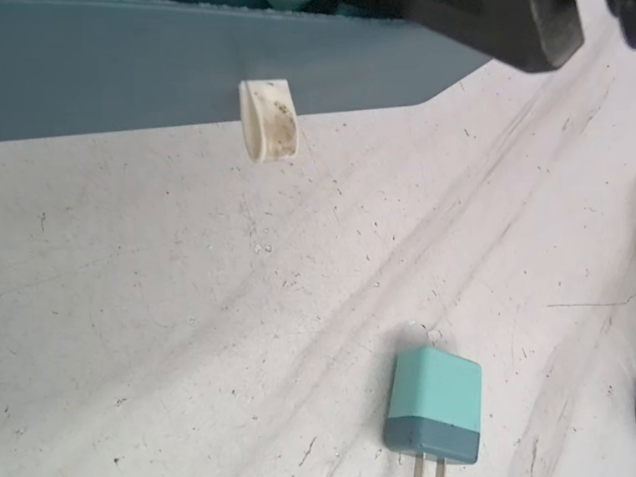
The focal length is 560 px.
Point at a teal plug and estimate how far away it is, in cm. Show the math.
Pixel: (435, 404)
Edge pixels: (387, 415), (479, 430)
Apparent size = sqrt((479 - 387)**2 + (430 - 415)**2) = 93 px
Physical size ~ 4.4 cm
Distance = focal length * physical size / apparent size = 560 * 4.4 / 93 = 26.5 cm
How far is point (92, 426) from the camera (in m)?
0.207
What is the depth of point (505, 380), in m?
0.328
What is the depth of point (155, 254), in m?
0.235
